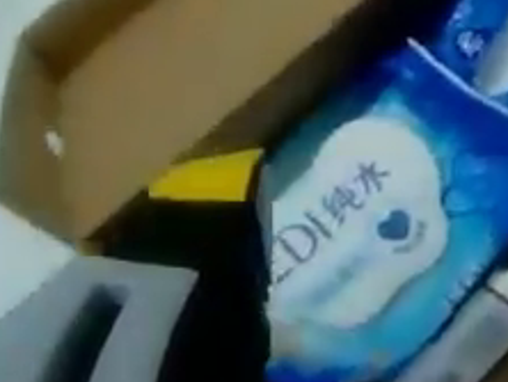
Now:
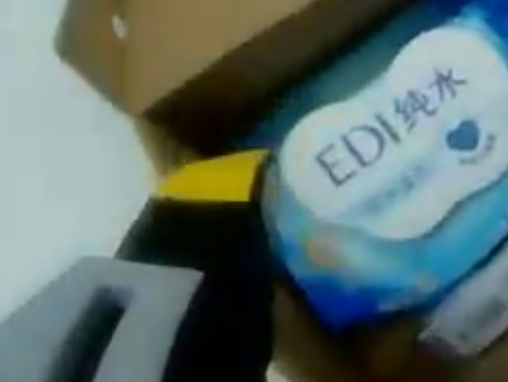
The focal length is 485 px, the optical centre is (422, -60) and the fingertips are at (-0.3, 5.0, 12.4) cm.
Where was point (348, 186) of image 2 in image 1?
[289, 281]
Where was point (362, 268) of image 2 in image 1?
[316, 352]
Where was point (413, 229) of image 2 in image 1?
[358, 315]
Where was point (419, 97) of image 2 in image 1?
[345, 192]
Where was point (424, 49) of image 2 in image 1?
[345, 143]
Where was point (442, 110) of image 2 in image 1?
[370, 203]
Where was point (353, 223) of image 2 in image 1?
[299, 314]
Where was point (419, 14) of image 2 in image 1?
[334, 110]
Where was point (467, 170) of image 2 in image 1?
[402, 257]
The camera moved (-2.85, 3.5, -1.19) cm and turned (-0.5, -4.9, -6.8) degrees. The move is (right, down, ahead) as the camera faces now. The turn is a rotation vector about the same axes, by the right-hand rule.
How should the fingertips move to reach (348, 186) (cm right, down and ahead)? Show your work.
Same point in image 1: (289, 281)
Lens distortion: too large to triangulate
Estimated depth ≈ 18.4 cm
Right of the camera ≈ -3.1 cm
Down from the camera ≈ 10.4 cm
Offset = (right, down, depth) − fingertips = (-3.1, 10.4, 18.4) − (-0.3, 5.0, 12.4) = (-2.8, 5.4, 6.0) cm
Between the fingers? no
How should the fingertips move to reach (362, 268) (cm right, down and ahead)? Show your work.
Same point in image 1: (316, 352)
Lens distortion: too large to triangulate
Estimated depth ≈ 16.7 cm
Right of the camera ≈ -2.5 cm
Down from the camera ≈ 13.7 cm
Offset = (right, down, depth) − fingertips = (-2.5, 13.7, 16.7) − (-0.3, 5.0, 12.4) = (-2.2, 8.7, 4.3) cm
Between the fingers? no
